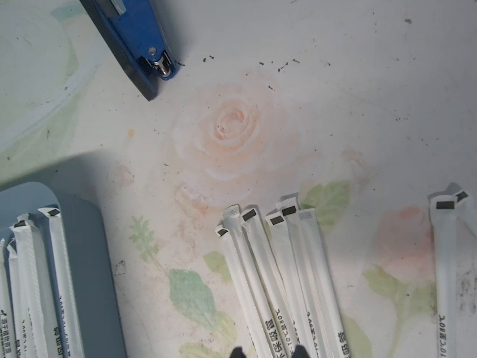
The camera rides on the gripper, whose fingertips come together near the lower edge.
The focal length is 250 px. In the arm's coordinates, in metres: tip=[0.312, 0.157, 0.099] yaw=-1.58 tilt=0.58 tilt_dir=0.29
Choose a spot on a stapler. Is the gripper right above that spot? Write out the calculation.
Stapler: pixel (117, 4)
Where the gripper would land: (285, 300)
Offset right in the image ≈ -0.129 m
Offset up in the image ≈ 0.210 m
Image right, in the arm's axes = (cos(yaw), sin(yaw)) = (cos(-1.58), sin(-1.58)) = (-0.009, -1.000)
Image up, in the arm's axes = (-sin(yaw), cos(yaw)) = (1.000, -0.009)
Move = offset right * image right + offset up * image up = -0.129 * (-0.009, -1.000) + 0.210 * (1.000, -0.009) = (0.211, 0.127) m
Goal = tip + move = (0.312, 0.157) + (0.211, 0.127) = (0.523, 0.284) m
Length of the move = sqrt(0.211^2 + 0.127^2) = 0.246 m
Lined up (within 0.02 m)? 0.246 >= 0.02, so no
